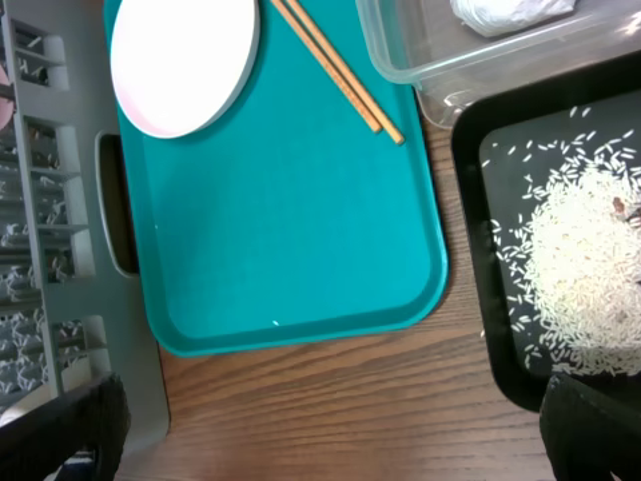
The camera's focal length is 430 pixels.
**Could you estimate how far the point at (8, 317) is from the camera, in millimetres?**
Roughly 544 millimetres.

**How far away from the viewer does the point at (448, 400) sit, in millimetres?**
It's about 309 millimetres away.

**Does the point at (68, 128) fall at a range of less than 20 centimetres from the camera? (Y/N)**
N

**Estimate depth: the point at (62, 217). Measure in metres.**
I'd say 0.413 metres.

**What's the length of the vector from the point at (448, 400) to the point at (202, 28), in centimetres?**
That's roughly 38.5 centimetres.

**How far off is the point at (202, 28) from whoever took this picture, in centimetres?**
40.6 centimetres, roughly.

